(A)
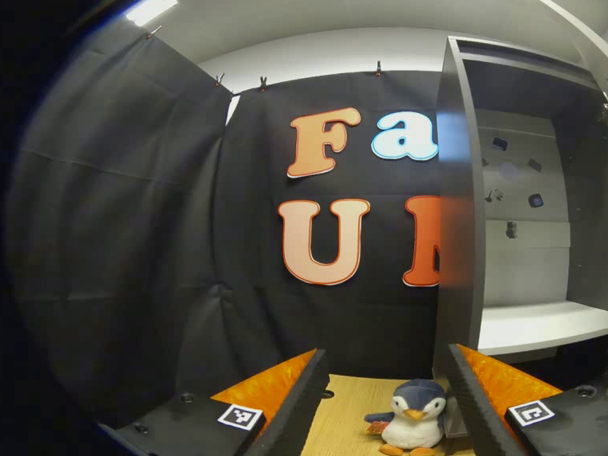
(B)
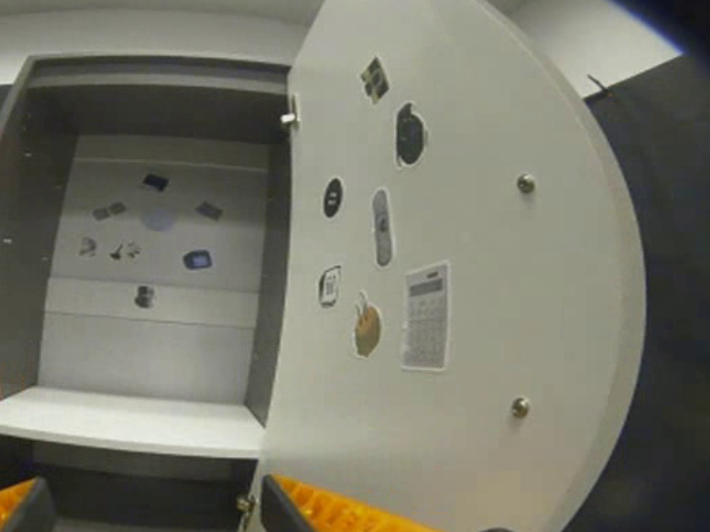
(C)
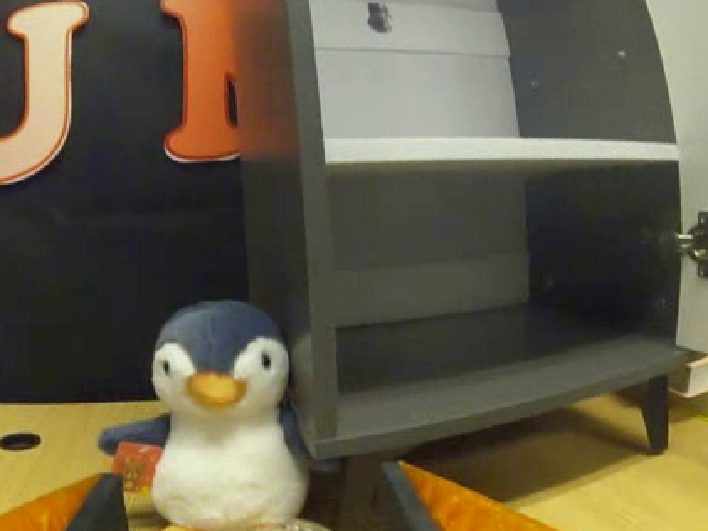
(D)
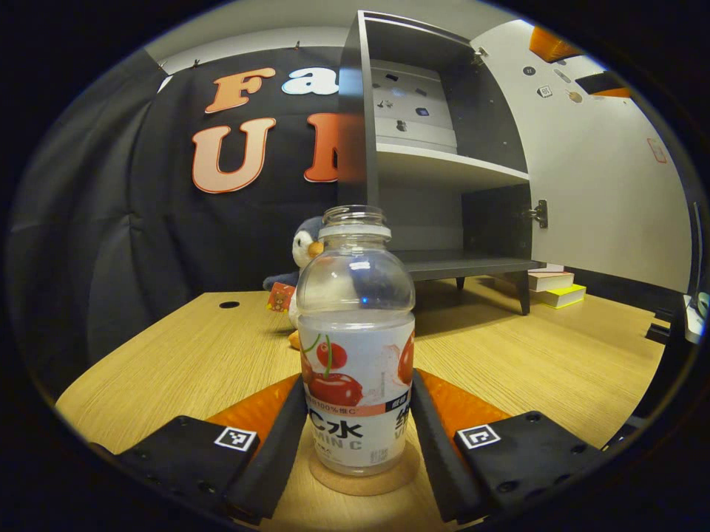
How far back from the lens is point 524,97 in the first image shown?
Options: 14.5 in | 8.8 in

14.5 in

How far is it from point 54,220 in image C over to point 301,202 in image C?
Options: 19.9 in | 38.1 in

19.9 in

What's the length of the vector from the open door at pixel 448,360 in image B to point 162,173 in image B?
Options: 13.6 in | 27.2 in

27.2 in

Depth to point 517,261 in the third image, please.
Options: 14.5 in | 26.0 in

26.0 in

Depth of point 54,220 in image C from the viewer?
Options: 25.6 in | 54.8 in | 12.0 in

25.6 in

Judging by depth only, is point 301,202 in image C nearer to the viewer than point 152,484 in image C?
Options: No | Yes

Yes

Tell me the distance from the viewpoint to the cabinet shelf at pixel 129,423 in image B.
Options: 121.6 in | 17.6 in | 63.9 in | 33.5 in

17.6 in

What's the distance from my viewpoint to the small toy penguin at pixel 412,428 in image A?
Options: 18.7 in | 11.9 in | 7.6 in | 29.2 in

11.9 in

